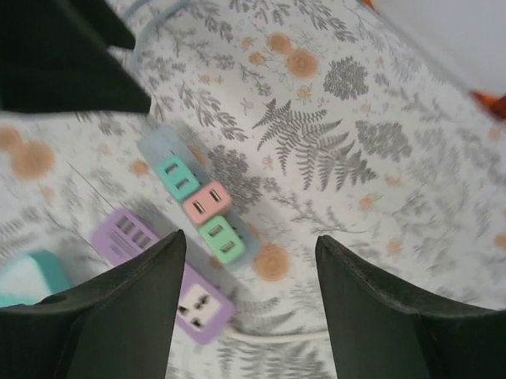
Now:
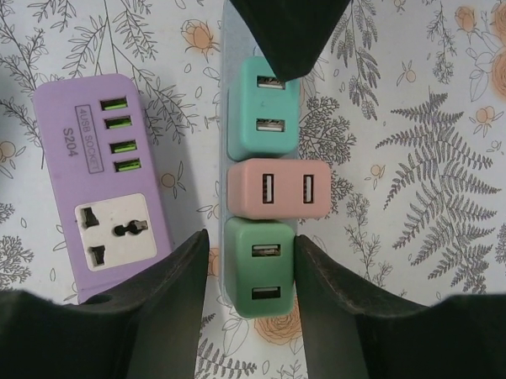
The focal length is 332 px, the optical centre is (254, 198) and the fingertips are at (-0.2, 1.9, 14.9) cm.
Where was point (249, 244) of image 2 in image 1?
[206, 233]
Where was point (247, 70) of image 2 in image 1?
[159, 168]
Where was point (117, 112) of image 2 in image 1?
[125, 224]
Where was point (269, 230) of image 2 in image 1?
[212, 222]
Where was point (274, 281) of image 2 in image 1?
[227, 239]
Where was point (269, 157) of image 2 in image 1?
[190, 195]
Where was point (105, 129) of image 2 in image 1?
[126, 235]
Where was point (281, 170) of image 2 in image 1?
[199, 197]
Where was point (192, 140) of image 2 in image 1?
[168, 214]
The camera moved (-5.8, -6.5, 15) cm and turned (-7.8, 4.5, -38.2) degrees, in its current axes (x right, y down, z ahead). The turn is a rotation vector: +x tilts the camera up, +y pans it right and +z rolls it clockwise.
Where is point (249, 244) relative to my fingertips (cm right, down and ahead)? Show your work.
Match in image 1: (206, 233)
Lens distortion: small
Without the rotation = (206, 233) rotated by (7.8, -4.5, 38.2) degrees = (184, 145)
Shift in y = 145 - 244 = -99 px
Pixels from centre = 145 - 198 = -53 px
Depth = (focal length × move down - pixels from centre × move ahead) / shift = (332 × (-6.5) - (-53) × 15) / (-99) = (-2158 - (-795)) / (-99) = -1363 / (-99) = 13.8 cm
Right of the camera = (x - centre x) × depth / focal length = (249 - 254) × 13.8 / 332 = -0.2 cm
Down from the camera = (y - centre y) × depth / focal length = (244 - 198) × 13.8 / 332 = 1.9 cm
Offset = (right, down, depth) - fingertips = (-0.2, 1.9, 13.8) - (-0.2, 1.9, 14.9) = (0.0, 0.0, -1.1) cm
Would closing now pinch that exact spot? yes
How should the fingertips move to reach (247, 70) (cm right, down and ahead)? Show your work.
Match in image 1: (159, 168)
Lens distortion: small
Without the rotation = (159, 168) rotated by (7.8, -4.5, 38.2) degrees = (185, 59)
Shift in x = 185 - 247 = -62 px
Pixels from centre = 185 - 254 = -69 px
Depth = (focal length × move right - pixels from centre × move ahead) / shift = (332 × (-5.8) - (-69) × 15) / (-62) = (-1925.6 - (-1035)) / (-62) = -890.6 / (-62) = 14.4 cm
Right of the camera = (x - centre x) × depth / focal length = (247 - 254) × 14.4 / 332 = -0.3 cm
Down from the camera = (y - centre y) × depth / focal length = (70 - 198) × 14.4 / 332 = -5.6 cm
Offset = (right, down, depth) - fingertips = (-0.3, -5.6, 14.4) - (-0.2, 1.9, 14.9) = (-0.1, -7.5, -0.5) cm
Would closing now pinch that exact spot? no
